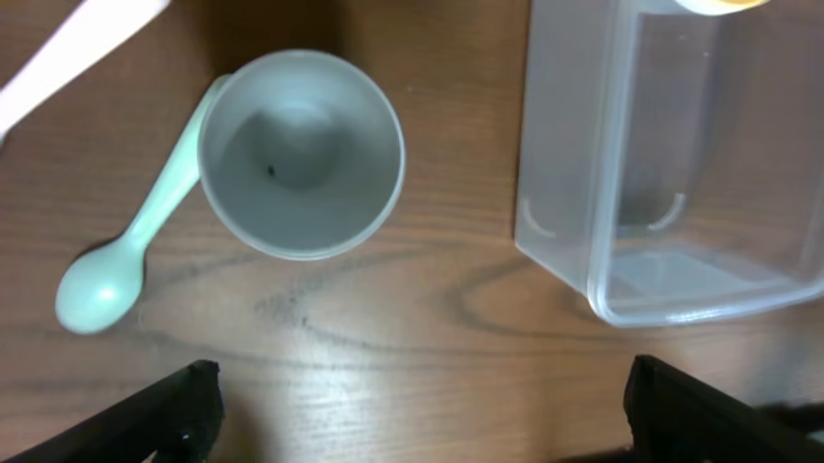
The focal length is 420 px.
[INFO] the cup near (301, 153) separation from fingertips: 17 cm
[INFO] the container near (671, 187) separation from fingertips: 32 cm
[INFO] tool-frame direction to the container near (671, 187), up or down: down
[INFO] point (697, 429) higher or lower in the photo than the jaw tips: lower
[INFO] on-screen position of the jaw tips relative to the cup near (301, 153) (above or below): below
